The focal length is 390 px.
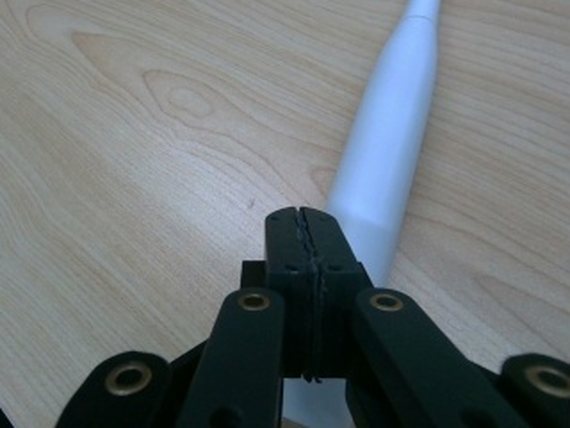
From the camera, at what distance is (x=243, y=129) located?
0.529 feet

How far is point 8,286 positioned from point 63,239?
2.6cm

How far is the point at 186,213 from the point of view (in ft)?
0.484

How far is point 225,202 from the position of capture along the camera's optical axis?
0.148 metres

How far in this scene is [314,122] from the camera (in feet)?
0.521

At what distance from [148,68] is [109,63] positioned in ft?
0.074

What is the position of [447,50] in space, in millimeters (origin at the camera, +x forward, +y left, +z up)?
(166, -69, 69)

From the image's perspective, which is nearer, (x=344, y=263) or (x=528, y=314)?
(x=344, y=263)

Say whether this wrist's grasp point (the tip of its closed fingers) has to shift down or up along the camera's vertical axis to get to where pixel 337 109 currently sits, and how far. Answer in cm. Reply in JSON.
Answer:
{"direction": "up", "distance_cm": 4.9}

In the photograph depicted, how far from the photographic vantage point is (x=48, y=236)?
14.9cm

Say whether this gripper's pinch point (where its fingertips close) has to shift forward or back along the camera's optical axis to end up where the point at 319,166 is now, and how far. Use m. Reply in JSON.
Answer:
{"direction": "forward", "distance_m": 0.037}

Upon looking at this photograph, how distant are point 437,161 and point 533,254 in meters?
0.044

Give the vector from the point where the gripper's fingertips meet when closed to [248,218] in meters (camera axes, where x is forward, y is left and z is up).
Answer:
(0.031, 0.017, 0.005)

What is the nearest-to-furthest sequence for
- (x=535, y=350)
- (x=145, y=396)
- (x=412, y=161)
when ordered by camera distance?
(x=145, y=396)
(x=535, y=350)
(x=412, y=161)

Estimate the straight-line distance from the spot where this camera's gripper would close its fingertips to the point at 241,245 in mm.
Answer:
33

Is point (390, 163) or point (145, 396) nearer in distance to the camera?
point (145, 396)

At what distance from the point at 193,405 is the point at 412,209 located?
0.110 meters

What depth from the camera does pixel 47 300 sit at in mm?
138

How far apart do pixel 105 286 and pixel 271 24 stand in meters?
0.139

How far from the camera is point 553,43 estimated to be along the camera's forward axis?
0.162 metres

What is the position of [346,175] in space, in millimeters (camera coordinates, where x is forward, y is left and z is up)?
(136, -21, 13)

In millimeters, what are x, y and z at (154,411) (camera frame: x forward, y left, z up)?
(49, 17, -25)

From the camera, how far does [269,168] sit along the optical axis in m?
0.152

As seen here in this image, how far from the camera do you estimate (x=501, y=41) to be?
0.165 m

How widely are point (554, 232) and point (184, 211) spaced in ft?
0.421

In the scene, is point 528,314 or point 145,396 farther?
point 528,314

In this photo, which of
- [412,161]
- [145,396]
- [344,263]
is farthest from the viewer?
[412,161]
